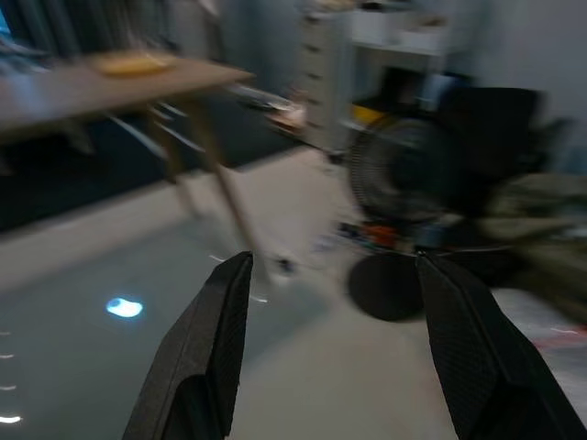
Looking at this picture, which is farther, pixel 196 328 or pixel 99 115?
pixel 99 115

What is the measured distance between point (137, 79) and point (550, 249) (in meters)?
1.078

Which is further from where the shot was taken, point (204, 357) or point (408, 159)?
point (408, 159)

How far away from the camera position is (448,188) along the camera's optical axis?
0.951 m

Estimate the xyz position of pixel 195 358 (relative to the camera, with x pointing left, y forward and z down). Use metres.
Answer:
(0.018, 0.070, 0.026)

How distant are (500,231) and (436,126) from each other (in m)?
0.297

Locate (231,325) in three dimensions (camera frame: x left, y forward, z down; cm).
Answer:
(1.4, 8.3, 2.4)

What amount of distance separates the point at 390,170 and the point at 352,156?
10.8cm

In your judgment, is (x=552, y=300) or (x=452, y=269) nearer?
(x=452, y=269)

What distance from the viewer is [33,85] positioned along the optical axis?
945 millimetres

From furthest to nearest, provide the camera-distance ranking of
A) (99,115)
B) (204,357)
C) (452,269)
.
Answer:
(99,115) > (452,269) > (204,357)

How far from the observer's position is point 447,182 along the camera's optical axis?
3.124ft

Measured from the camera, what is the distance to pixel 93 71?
107.6 cm

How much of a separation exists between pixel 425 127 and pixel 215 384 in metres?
0.986

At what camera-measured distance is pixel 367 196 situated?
1047mm

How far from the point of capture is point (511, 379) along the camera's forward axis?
0.067 meters

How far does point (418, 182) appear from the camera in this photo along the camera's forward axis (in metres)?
0.985

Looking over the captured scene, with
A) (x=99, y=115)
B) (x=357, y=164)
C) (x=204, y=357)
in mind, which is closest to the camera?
(x=204, y=357)

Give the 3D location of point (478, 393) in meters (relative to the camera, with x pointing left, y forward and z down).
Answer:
(-0.036, 0.073, 0.034)

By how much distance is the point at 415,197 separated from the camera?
3.250ft

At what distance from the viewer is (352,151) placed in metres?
1.026
